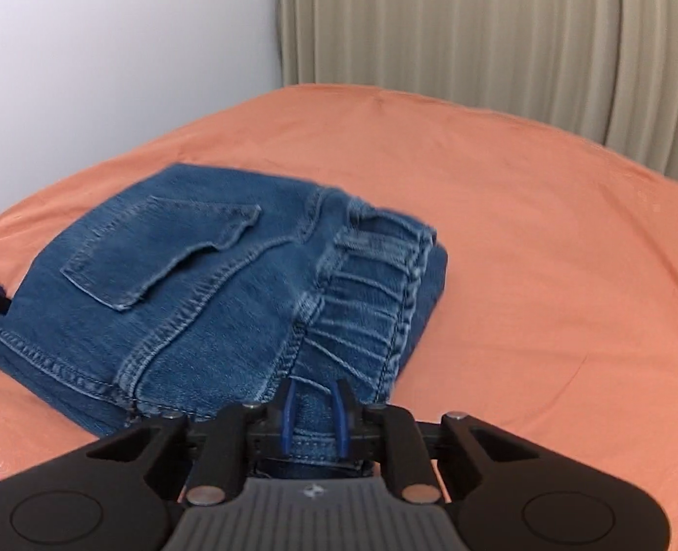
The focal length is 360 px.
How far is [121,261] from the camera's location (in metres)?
0.222

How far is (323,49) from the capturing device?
1.244 m

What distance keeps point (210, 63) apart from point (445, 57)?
0.835m

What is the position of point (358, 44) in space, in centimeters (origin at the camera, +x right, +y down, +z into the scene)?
(8.2, -89.1, 118.9)

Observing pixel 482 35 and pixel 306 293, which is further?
pixel 482 35

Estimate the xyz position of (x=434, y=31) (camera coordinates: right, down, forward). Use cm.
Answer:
(34.7, -88.0, 105.6)

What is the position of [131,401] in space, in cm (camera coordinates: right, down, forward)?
(-9.8, 5.8, 14.5)

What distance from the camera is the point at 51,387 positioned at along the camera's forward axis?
0.154 m

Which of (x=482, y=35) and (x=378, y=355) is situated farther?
(x=482, y=35)

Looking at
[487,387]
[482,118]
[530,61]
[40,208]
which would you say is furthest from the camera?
[530,61]

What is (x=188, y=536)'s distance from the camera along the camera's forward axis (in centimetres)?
4.1

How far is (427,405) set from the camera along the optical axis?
0.627 feet

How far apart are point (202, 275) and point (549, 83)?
1311 millimetres

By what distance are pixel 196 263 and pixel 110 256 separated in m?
0.077

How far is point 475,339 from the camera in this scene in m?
0.230

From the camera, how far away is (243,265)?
210mm

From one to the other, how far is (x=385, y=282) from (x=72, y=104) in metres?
1.043

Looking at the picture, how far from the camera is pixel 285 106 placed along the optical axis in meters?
0.630

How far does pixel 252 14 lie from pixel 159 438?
1.560 metres

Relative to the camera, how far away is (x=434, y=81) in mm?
1166

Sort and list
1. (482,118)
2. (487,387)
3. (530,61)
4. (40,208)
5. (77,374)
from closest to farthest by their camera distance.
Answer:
(77,374) < (487,387) < (40,208) < (482,118) < (530,61)

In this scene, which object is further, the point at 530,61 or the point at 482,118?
the point at 530,61

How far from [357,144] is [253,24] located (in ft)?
3.718
